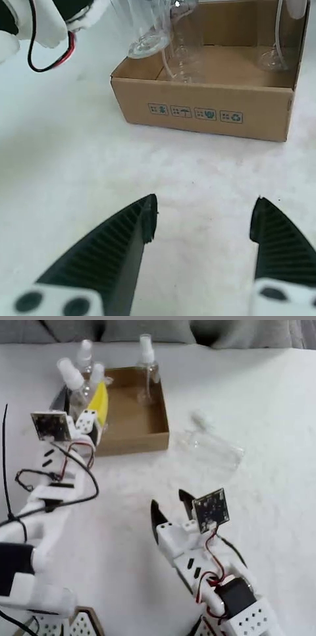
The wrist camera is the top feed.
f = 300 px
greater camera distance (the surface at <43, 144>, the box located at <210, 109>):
surface at <43, 144>
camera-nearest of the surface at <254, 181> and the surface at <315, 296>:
surface at <315, 296>
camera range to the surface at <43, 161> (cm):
31.4
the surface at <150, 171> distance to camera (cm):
27.3
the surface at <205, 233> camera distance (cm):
22.1
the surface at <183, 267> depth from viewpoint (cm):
20.8
